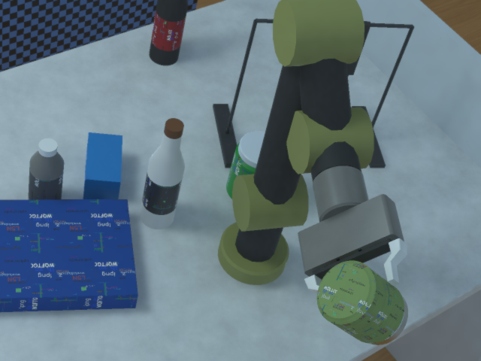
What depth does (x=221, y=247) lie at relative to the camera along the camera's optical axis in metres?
1.696

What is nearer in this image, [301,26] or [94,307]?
[301,26]

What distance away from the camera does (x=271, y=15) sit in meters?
2.183

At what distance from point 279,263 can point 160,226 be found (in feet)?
0.710

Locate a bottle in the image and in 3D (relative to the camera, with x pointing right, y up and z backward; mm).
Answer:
(164,179), at (-125, 2, -1638)

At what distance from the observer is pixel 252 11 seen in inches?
85.81

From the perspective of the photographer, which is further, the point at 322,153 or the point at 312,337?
the point at 312,337

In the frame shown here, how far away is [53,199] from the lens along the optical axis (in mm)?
1687

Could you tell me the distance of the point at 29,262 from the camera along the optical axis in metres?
1.594

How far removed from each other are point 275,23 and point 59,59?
0.705 m

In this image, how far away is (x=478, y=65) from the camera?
6.231 feet

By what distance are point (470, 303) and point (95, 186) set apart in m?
0.901

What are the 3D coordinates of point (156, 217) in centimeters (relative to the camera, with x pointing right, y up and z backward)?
(-14.3, -6.4, -171.2)

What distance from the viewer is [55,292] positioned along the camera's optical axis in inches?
61.70

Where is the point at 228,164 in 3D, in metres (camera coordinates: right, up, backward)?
(-0.022, 0.030, -1.854)

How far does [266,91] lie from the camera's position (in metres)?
2.020

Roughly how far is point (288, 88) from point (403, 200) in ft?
1.828

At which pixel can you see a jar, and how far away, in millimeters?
[362,303], 1237 millimeters
